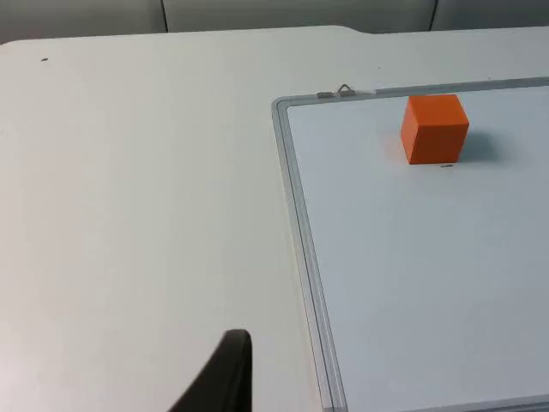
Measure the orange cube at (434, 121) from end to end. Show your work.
Actual size ≈ 6.7 cm
Edges: (434, 95), (434, 162)
Apparent size = 162 - 95 = 67 px
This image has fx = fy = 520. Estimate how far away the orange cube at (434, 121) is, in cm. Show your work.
Distance from the camera = focal length * actual size / apparent size = 520 * 6.7 / 67 = 52.0 cm
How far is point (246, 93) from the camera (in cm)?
64.1
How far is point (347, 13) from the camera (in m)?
0.783
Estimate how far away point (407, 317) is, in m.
0.431
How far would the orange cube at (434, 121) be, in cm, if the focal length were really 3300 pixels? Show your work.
Distance from the camera = focal length * actual size / apparent size = 3300 * 6.7 / 67 = 330.0 cm
